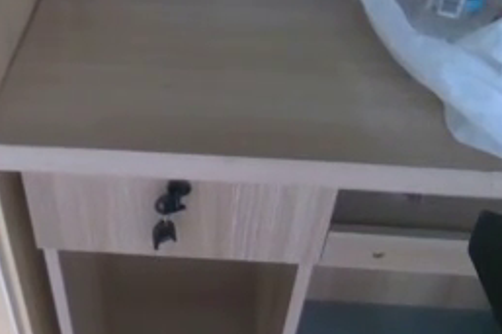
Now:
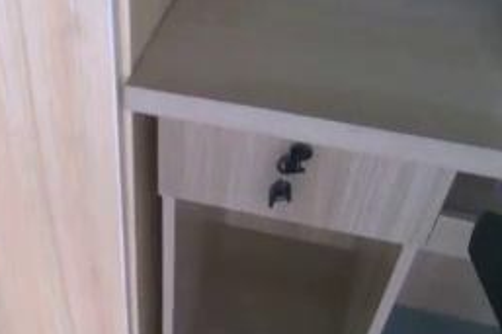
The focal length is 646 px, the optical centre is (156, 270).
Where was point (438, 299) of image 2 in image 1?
[341, 292]
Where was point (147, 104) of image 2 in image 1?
[6, 161]
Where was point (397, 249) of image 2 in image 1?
[293, 268]
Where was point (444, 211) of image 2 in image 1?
[333, 228]
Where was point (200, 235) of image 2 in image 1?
[95, 271]
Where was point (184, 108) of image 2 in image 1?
[47, 160]
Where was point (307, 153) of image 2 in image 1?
[185, 189]
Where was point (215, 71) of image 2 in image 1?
[75, 114]
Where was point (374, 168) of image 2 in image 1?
[256, 195]
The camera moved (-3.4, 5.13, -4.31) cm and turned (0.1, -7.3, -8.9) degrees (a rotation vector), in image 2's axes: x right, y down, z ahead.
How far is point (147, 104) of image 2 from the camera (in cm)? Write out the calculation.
Match in image 1: (6, 161)
Lens distortion: small
Without the rotation = (6, 161) rotated by (-0.1, 7.3, 8.9) degrees = (108, 149)
Disparity in y = 149 − 104 = 45 px
Pixels from centre = 149 − 270 = -121 px
Depth = (focal length × move down − pixels from centre × move ahead) ÷ disparity = (646 × 5.13 − (-121) × (-4.31)) ÷ 45 = (3313.98 − 521.51) ÷ 45 = 2792.47 ÷ 45 = 62.1 cm
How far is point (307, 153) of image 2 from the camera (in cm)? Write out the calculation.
Match in image 1: (185, 189)
Lens distortion: small
Without the rotation = (185, 189) rotated by (-0.1, 7.3, 8.9) degrees = (280, 201)
Disparity in y = 201 − 153 = 48 px
Pixels from centre = 201 − 270 = -69 px
Depth = (focal length × move down − pixels from centre × move ahead) ÷ disparity = (646 × 5.13 − (-69) × (-4.31)) ÷ 48 = (3313.98 − 297.39) ÷ 48 = 3016.59 ÷ 48 = 62.8 cm
